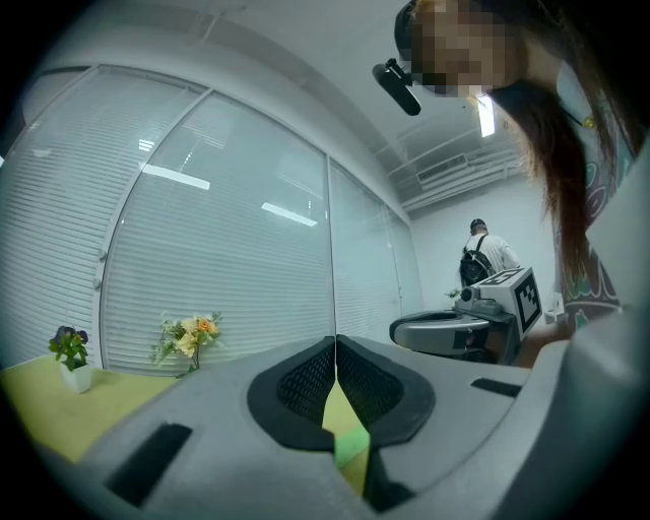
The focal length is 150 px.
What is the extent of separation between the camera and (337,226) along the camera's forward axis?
1118mm

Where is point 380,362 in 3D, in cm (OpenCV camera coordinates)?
(2.7, 5.4, 7.0)

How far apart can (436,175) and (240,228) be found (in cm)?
289.7

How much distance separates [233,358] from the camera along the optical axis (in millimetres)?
490

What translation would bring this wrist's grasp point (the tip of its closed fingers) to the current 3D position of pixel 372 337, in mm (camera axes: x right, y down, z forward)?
(329, 554, 1004)

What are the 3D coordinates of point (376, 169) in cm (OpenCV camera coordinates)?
(73.4, -144.2, 214.5)

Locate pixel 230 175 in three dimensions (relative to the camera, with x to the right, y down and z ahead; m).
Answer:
(-0.493, -0.426, 0.626)

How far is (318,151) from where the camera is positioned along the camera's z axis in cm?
119.4

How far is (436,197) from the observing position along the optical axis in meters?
2.254

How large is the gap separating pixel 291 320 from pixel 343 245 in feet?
2.117

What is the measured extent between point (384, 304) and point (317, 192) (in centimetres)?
112.0

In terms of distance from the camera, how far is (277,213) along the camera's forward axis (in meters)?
0.788

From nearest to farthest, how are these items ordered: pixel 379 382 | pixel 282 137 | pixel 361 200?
pixel 379 382
pixel 282 137
pixel 361 200

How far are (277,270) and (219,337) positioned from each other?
387 millimetres

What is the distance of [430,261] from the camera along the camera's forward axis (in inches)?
95.63

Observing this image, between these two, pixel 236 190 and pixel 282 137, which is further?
pixel 282 137

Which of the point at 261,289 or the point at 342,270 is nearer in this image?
the point at 261,289

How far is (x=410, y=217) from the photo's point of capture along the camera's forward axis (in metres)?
2.855

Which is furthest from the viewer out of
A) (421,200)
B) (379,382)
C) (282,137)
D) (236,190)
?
(421,200)

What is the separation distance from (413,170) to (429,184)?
47.7cm

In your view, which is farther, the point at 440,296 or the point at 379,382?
the point at 440,296

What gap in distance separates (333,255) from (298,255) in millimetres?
275

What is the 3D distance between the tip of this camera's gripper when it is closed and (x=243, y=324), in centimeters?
61.3

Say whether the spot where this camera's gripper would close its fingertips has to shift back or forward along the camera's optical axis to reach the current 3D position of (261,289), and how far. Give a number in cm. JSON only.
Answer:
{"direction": "forward", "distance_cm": 53.8}

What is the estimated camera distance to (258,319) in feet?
1.994

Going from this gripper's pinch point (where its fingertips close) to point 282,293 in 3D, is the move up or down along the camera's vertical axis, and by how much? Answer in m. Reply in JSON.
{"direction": "down", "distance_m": 0.103}

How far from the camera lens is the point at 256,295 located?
0.628 metres
